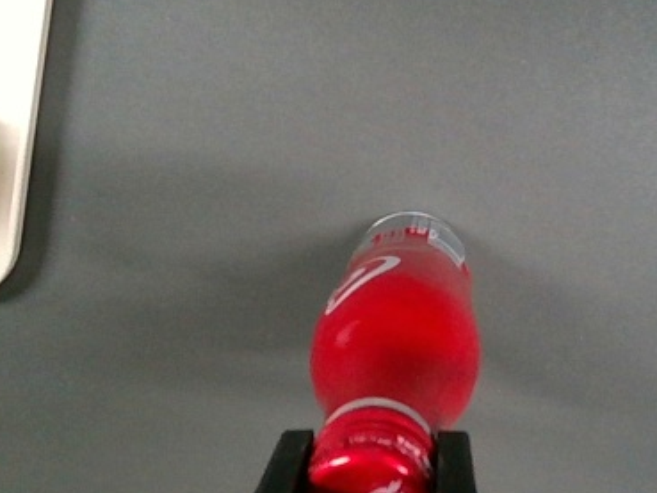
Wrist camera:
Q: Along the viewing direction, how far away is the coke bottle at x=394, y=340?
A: 18.0 cm
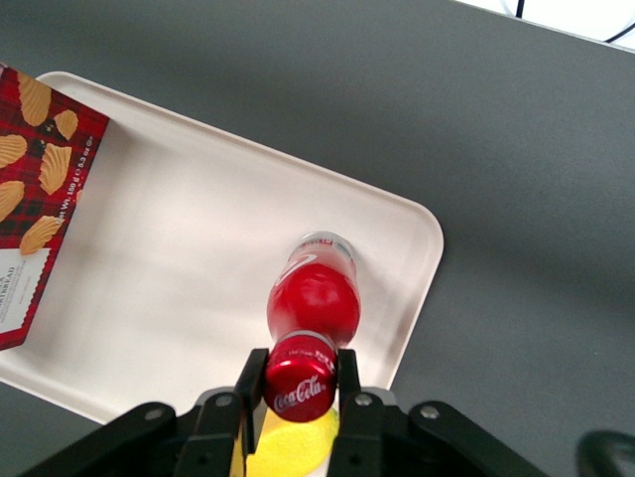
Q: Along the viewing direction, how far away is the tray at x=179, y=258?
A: 32.8 cm
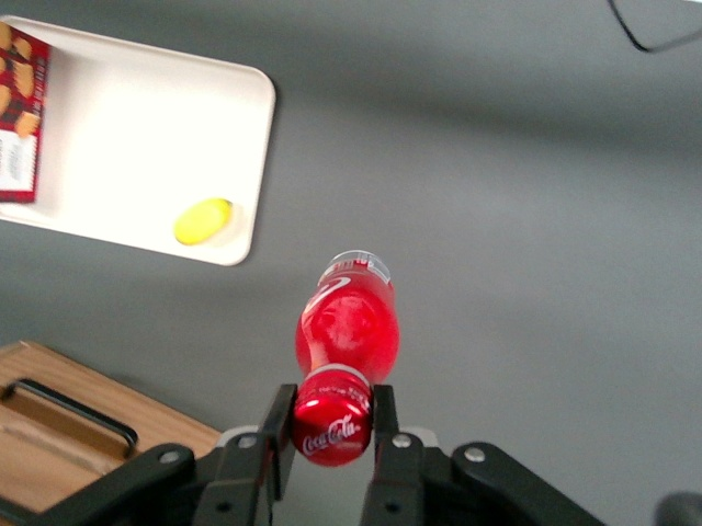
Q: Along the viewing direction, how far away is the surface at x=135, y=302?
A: 61.0 cm
